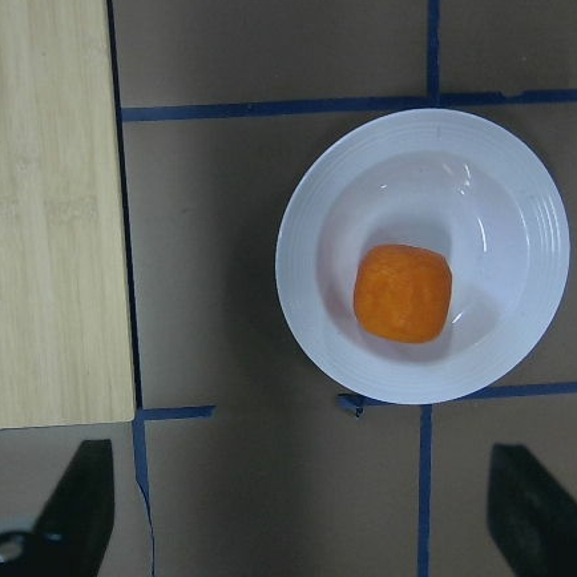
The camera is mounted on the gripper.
To fit around the plate @ [443, 181], the fingers should spread 22.2 centimetres.
